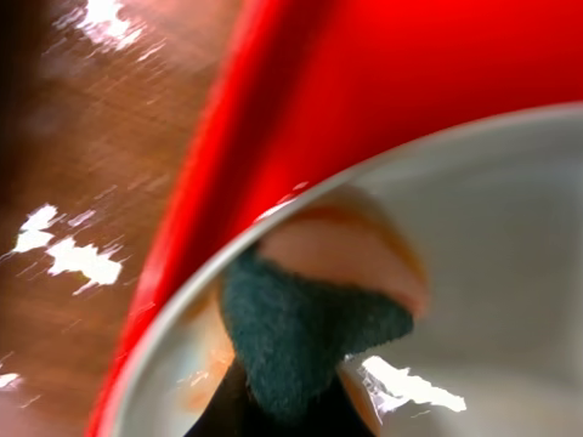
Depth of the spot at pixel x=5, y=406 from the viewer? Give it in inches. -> about 4 in
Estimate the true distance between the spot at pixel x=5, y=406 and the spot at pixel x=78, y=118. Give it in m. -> about 0.08 m
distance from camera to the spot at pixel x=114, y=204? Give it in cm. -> about 9 cm
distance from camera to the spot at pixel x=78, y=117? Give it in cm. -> about 8 cm
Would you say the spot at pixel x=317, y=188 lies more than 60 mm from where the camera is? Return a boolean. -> true
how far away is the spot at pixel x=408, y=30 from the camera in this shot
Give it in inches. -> about 3 in
